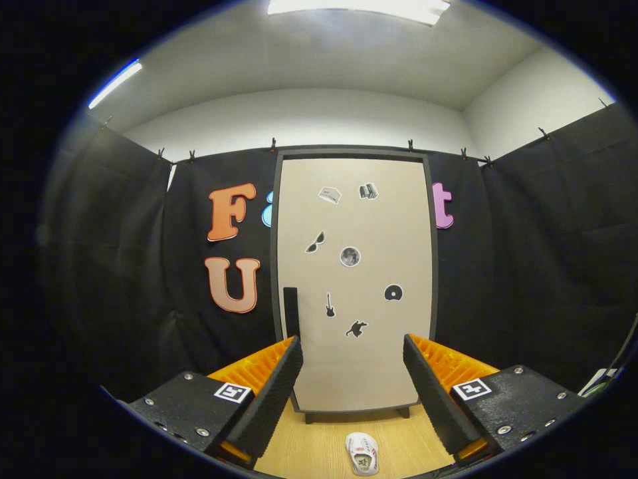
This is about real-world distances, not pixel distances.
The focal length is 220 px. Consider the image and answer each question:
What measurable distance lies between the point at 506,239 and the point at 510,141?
0.821 meters

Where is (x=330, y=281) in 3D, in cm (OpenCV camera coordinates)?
(2.3, 9.9, 44.0)

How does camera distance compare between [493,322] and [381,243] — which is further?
[493,322]

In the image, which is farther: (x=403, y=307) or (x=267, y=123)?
(x=267, y=123)

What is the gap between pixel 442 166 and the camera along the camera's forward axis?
3.466 feet

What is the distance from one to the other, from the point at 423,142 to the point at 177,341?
203.4cm

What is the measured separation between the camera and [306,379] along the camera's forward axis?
16.64 inches

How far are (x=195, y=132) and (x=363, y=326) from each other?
1.728 m

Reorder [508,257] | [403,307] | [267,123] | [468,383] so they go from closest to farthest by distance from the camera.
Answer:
[468,383] < [403,307] < [508,257] < [267,123]

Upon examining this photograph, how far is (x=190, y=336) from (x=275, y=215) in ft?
3.141

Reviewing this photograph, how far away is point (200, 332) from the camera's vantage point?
897 millimetres

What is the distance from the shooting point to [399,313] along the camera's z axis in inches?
16.56

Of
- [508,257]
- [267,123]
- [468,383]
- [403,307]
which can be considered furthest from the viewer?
[267,123]

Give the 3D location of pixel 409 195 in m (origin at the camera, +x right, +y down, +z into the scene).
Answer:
(0.200, -0.115, 0.452)

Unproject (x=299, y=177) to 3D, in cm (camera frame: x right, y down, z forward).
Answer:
(-4.7, -15.9, 47.1)

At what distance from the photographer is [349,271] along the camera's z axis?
440mm

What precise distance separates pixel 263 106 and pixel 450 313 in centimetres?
196.9

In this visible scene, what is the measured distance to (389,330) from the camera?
41.7 cm

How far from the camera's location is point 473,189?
1.028m

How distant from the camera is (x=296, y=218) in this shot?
0.460 metres

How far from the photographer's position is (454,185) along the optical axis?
1041mm

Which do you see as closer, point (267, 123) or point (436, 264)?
point (436, 264)

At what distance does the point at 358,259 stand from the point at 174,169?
4.311 ft
